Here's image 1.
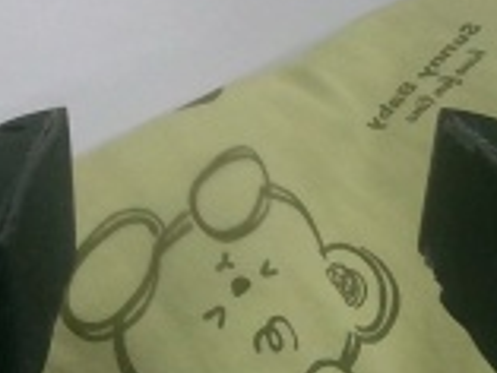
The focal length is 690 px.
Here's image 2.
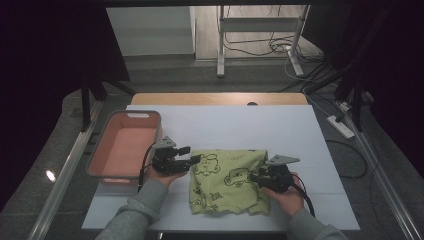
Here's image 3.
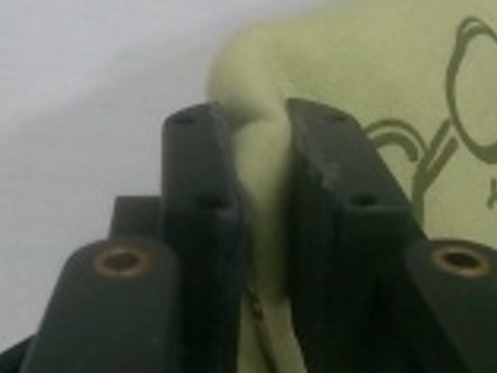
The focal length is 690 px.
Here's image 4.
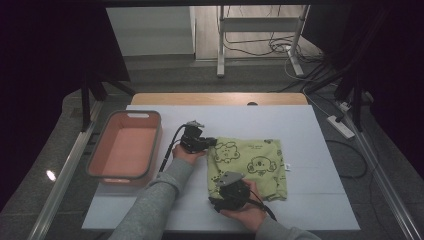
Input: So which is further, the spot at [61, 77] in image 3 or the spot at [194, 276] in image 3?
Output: spot at [61, 77] in image 3
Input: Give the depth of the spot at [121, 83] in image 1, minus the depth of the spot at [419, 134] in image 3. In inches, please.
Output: 5.4
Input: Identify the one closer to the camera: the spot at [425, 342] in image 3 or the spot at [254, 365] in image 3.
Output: spot at [425, 342] in image 3
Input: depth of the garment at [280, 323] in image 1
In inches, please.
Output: 7.3
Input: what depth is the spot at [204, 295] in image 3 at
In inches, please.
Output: 3.4
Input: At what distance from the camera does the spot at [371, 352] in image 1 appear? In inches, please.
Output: 7.5
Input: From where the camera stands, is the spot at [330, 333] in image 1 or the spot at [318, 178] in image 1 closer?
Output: spot at [330, 333] in image 1
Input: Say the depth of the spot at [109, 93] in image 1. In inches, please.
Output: 9.7
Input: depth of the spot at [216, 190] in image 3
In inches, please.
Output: 3.4
